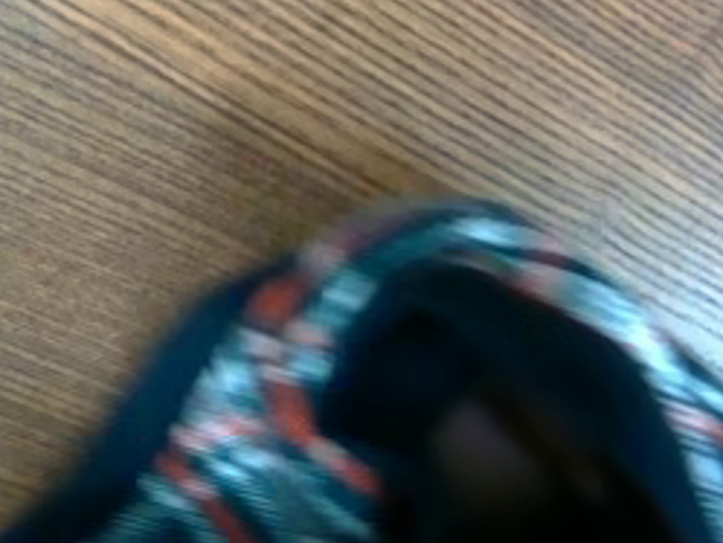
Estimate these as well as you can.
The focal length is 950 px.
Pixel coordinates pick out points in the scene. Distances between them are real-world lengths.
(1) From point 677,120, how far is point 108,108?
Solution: 123 mm.
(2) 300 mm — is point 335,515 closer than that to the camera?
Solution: Yes.
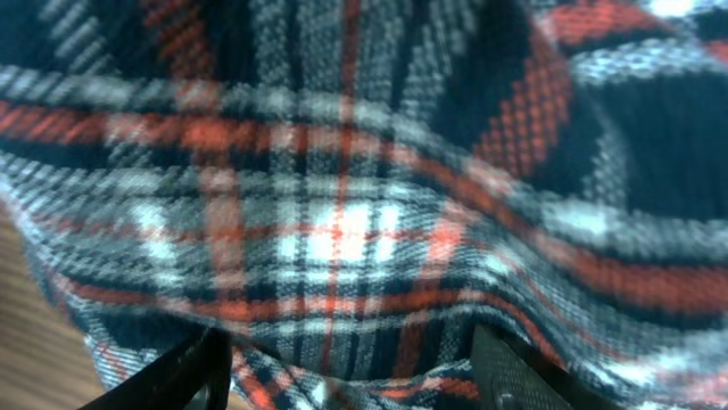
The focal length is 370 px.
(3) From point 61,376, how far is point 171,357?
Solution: 200 mm.
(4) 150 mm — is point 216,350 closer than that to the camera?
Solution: Yes.
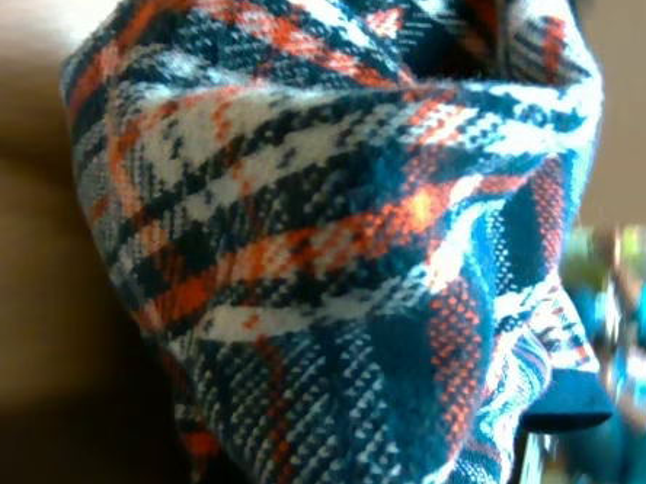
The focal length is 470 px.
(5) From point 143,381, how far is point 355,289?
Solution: 85 mm.
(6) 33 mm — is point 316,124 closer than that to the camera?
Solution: No.
